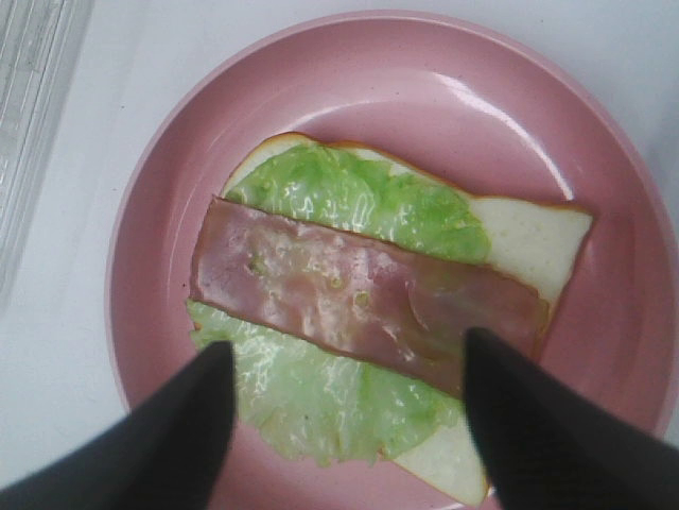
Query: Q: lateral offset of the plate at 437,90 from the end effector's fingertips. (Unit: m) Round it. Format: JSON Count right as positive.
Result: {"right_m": 0.04}
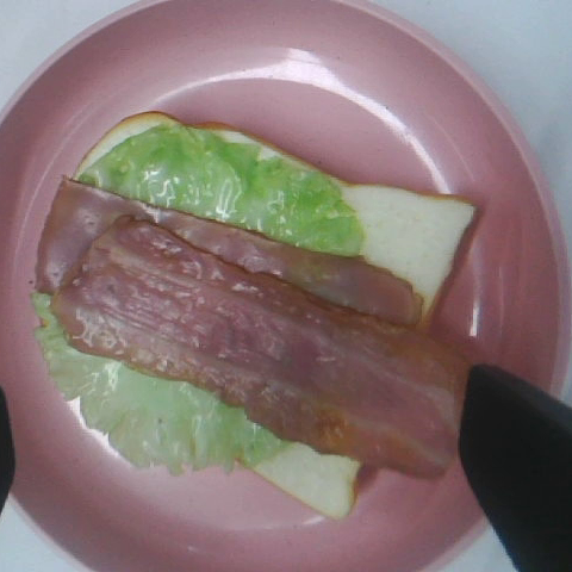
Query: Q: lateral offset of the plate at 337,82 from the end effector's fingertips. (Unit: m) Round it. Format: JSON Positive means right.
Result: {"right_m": 0.04}
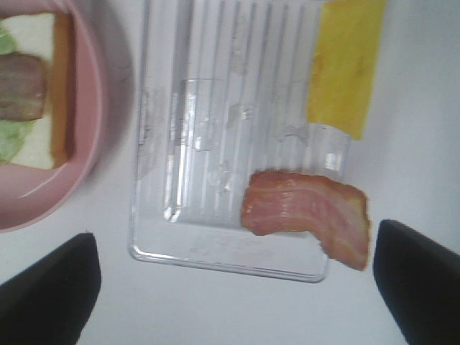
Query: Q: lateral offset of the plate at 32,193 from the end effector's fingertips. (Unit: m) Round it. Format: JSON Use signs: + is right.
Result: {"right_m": -0.15}
